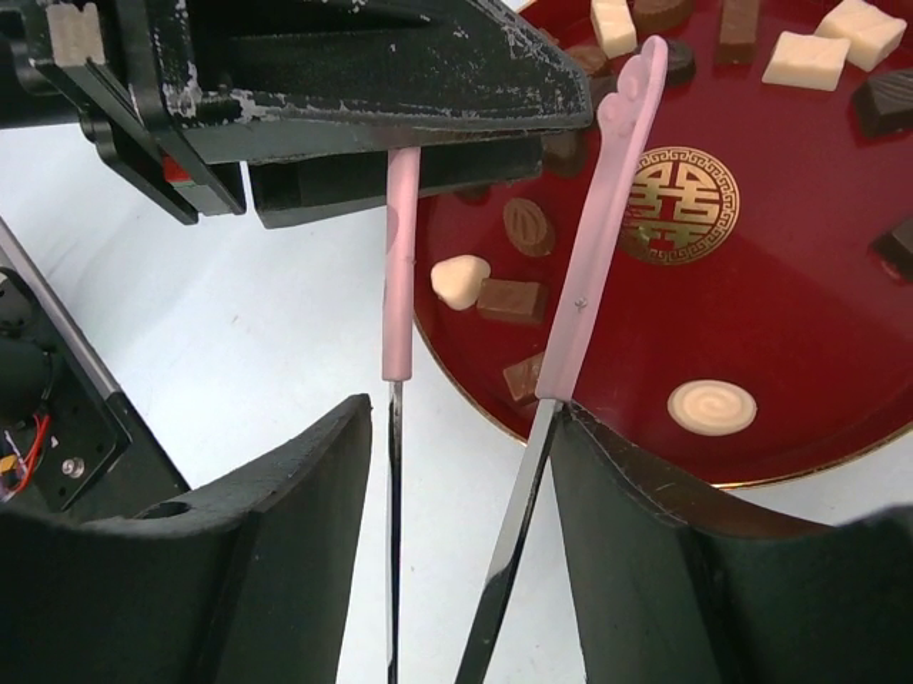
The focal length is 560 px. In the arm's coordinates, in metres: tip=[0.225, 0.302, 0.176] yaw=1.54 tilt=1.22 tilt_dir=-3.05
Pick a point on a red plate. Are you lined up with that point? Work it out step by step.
Red plate: at (778, 305)
Where the gripper would land, going straight down: (458, 408)
Offset right in the picture ≈ 0.115 m
Offset up in the picture ≈ 0.074 m
Picture right, in the arm's axes = (cos(yaw), sin(yaw)) = (cos(1.54), sin(1.54)) = (0.031, 1.000)
Picture up, in the arm's axes = (-sin(yaw), cos(yaw)) = (-1.000, 0.031)
Move = offset right * picture right + offset up * picture up = 0.115 * (0.031, 1.000) + 0.074 * (-1.000, 0.031) = (-0.070, 0.117) m
New position = tip + move = (0.225, 0.302) + (-0.070, 0.117) = (0.155, 0.419) m
Length of the move = sqrt((-0.070)^2 + 0.117^2) = 0.136 m
Lined up (within 0.02 m)? 0.136 >= 0.02, so no
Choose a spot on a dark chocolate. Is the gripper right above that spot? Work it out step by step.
Dark chocolate: at (882, 100)
Where the gripper would land, going straight down: (458, 408)
Offset right in the picture ≈ 0.172 m
Offset up in the picture ≈ 0.166 m
Picture right, in the arm's axes = (cos(yaw), sin(yaw)) = (cos(1.54), sin(1.54)) = (0.031, 1.000)
Picture up, in the arm's axes = (-sin(yaw), cos(yaw)) = (-1.000, 0.031)
Move = offset right * picture right + offset up * picture up = 0.172 * (0.031, 1.000) + 0.166 * (-1.000, 0.031) = (-0.161, 0.177) m
New position = tip + move = (0.225, 0.302) + (-0.161, 0.177) = (0.064, 0.479) m
Length of the move = sqrt((-0.161)^2 + 0.177^2) = 0.239 m
Lined up (within 0.02 m)? 0.239 >= 0.02, so no
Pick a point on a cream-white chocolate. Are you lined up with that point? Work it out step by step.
Cream-white chocolate: at (809, 63)
Where the gripper would land, going straight down: (458, 408)
Offset right in the picture ≈ 0.146 m
Offset up in the picture ≈ 0.197 m
Picture right, in the arm's axes = (cos(yaw), sin(yaw)) = (cos(1.54), sin(1.54)) = (0.031, 1.000)
Picture up, in the arm's axes = (-sin(yaw), cos(yaw)) = (-1.000, 0.031)
Move = offset right * picture right + offset up * picture up = 0.146 * (0.031, 1.000) + 0.197 * (-1.000, 0.031) = (-0.192, 0.152) m
New position = tip + move = (0.225, 0.302) + (-0.192, 0.152) = (0.033, 0.454) m
Length of the move = sqrt((-0.192)^2 + 0.152^2) = 0.245 m
Lined up (within 0.02 m)? 0.245 >= 0.02, so no
